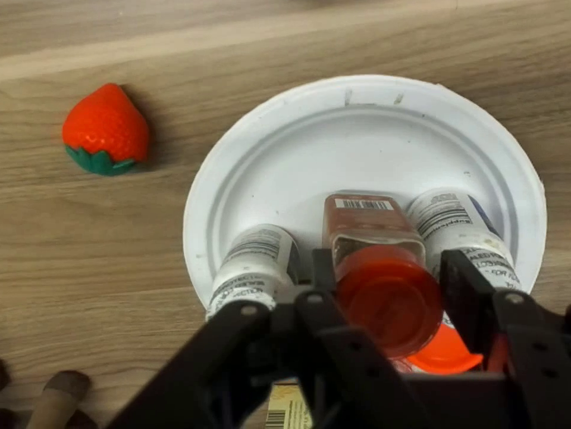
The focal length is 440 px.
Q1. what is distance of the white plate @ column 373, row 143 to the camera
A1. 25.2 cm

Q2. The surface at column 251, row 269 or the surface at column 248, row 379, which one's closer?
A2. the surface at column 248, row 379

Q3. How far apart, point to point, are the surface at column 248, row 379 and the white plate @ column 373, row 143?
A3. 17.2 cm

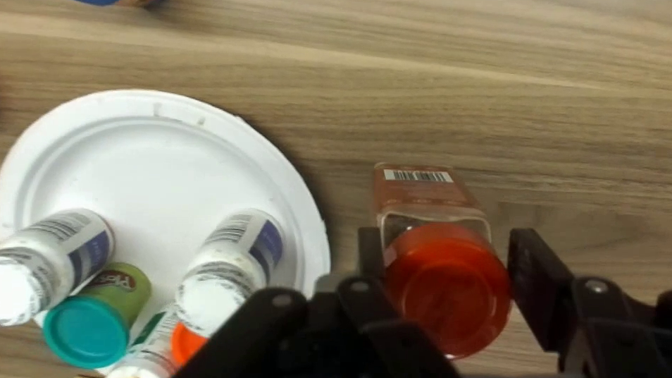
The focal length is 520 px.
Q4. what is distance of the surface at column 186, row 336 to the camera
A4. 31.7 cm

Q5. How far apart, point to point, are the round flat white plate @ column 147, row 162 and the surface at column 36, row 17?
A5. 10.4 cm

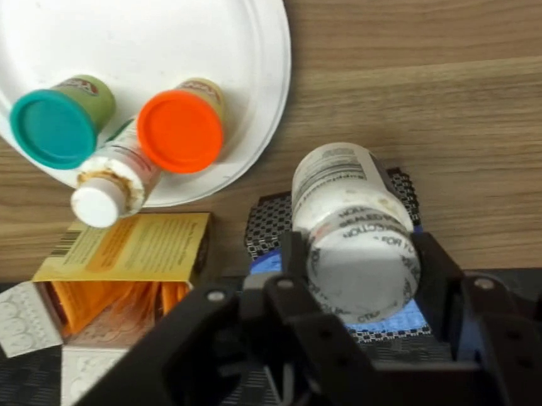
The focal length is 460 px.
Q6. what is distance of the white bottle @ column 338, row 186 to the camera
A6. 17.0 cm

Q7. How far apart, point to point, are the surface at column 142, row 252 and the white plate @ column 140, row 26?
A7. 15.4 cm

